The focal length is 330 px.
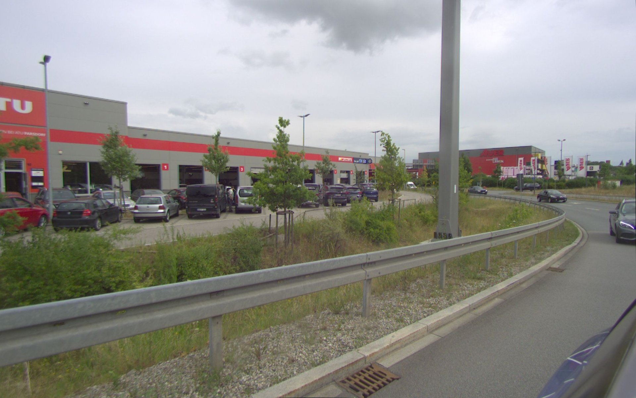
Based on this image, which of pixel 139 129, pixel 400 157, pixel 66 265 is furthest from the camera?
pixel 139 129

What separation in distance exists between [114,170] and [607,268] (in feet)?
71.3

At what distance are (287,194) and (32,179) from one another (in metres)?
24.1

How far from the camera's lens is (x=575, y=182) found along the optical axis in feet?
229

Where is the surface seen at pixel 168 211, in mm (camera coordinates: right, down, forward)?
(-7984, 879, 18073)

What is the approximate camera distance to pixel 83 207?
14283 mm

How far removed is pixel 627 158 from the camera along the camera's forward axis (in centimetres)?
7514

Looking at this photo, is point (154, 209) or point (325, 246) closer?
point (325, 246)

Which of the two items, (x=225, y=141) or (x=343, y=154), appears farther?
(x=343, y=154)

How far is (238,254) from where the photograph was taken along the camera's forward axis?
1222 centimetres

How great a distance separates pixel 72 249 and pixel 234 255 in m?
6.08

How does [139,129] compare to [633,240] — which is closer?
[633,240]

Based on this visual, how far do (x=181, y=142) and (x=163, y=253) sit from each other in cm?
2897

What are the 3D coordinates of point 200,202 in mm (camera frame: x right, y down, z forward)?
(-6498, 425, 18894)

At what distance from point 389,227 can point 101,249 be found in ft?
47.1

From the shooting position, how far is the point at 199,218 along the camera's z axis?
764 inches

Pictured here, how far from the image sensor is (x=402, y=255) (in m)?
17.5

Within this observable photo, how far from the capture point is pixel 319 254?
15.1 metres

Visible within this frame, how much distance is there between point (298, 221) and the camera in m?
16.6

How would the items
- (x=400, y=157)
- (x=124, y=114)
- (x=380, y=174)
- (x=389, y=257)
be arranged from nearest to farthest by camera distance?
(x=389, y=257)
(x=380, y=174)
(x=400, y=157)
(x=124, y=114)

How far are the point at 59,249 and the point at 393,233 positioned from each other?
1542 cm

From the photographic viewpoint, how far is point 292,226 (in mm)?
16767

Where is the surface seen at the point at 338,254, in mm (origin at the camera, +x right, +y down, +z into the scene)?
(1198, 2802, 16177)
